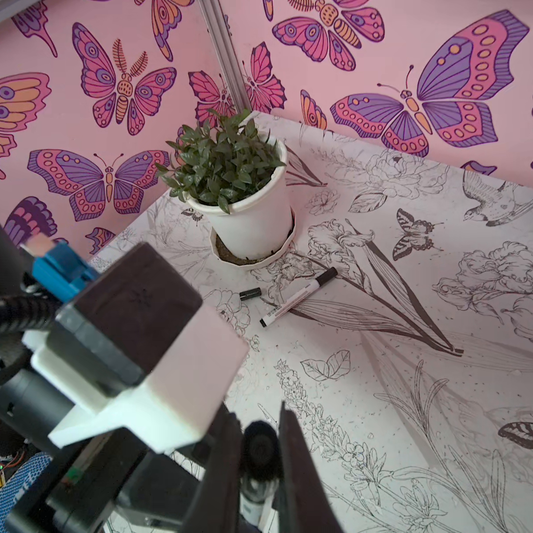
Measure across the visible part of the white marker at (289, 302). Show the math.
Physical size ~ 13.7 cm
Edge pixels: (261, 324), (335, 269)
Size in pixels = sqrt((335 - 261)**2 + (324 - 269)**2) = 92 px
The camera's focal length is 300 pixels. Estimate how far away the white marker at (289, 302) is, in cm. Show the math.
Distance = focal length * physical size / size in pixels = 300 * 13.7 / 92 = 44.7 cm
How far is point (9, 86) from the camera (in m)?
0.52
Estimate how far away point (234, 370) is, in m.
0.09
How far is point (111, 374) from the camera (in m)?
0.07
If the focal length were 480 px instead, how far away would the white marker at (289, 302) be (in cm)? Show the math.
Distance = focal length * physical size / size in pixels = 480 * 13.7 / 92 = 71.5 cm
